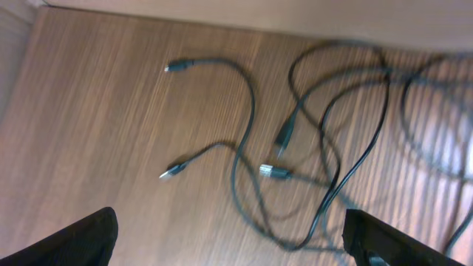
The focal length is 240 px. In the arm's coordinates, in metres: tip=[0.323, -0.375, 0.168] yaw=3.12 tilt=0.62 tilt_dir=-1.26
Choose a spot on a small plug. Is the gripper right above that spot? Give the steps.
Small plug: at (178, 65)
Going straight down, the gripper lands at: (271, 188)
Gap right in the image ≈ -0.116 m
Gap up in the image ≈ 0.155 m
Image right, in the arm's axes = (cos(yaw), sin(yaw)) = (cos(3.12), sin(3.12)) = (-1.000, 0.022)
Image up, in the arm's axes = (-sin(yaw), cos(yaw)) = (-0.022, -1.000)
Move = gap right × image right + gap up × image up = -0.116 × (-1.000, 0.022) + 0.155 × (-0.022, -1.000) = (0.113, -0.158) m
Target = tip + move = (0.323, -0.375) + (0.113, -0.158) = (0.436, -0.533) m
Length of the move = √(0.113² + (-0.158)²) = 0.194 m
Lined up (within 0.02 m)? 0.194 ≥ 0.02, so no
